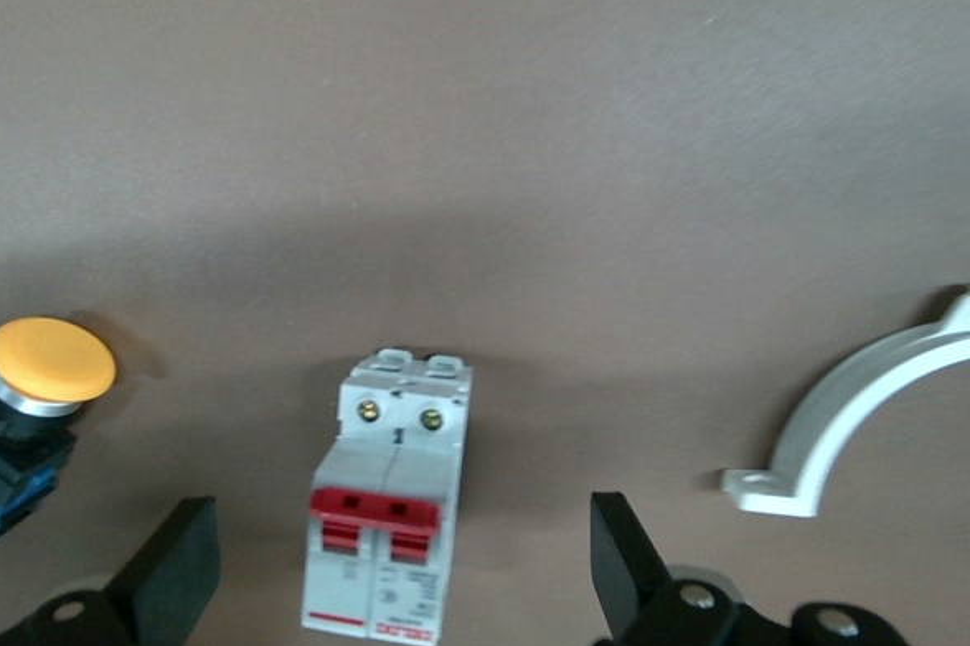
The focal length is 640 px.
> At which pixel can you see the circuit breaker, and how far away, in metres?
[395, 445], 0.181 meters
